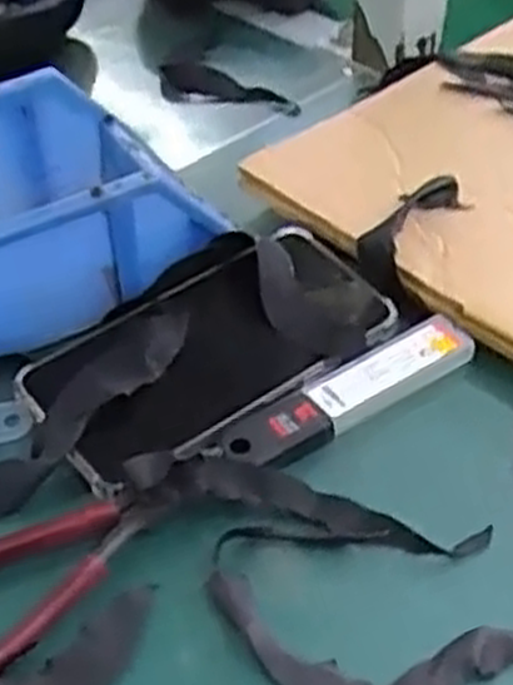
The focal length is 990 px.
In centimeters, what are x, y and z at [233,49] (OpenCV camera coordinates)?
(-1.7, -19.9, 71.2)

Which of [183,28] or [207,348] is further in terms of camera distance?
[183,28]

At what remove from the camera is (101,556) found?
1.225 ft

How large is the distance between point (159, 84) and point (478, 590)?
404 millimetres

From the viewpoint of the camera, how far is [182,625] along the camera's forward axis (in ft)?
1.17

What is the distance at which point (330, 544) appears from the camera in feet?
1.27

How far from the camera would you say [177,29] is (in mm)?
746

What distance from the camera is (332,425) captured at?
1.393 feet

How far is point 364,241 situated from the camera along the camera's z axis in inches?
19.56

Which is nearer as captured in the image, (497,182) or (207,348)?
(207,348)

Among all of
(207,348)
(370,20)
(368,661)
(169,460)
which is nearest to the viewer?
(368,661)

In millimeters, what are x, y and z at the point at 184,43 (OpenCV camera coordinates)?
(-53, -214, 749)

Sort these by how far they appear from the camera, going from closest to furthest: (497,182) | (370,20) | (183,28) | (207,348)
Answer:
(207,348) < (497,182) < (370,20) < (183,28)

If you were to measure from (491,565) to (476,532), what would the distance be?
0.049ft

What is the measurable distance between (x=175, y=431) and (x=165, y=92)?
0.998 feet

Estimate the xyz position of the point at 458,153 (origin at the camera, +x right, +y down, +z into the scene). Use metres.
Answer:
(0.106, -0.098, 0.549)

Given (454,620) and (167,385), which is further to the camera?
(167,385)

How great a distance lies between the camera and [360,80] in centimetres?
64.9

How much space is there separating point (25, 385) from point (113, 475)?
2.48 inches

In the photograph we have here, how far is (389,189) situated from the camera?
53.6cm

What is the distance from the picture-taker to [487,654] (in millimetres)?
346

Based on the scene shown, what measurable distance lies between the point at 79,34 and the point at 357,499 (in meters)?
0.44

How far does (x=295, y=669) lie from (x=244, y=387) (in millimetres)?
133
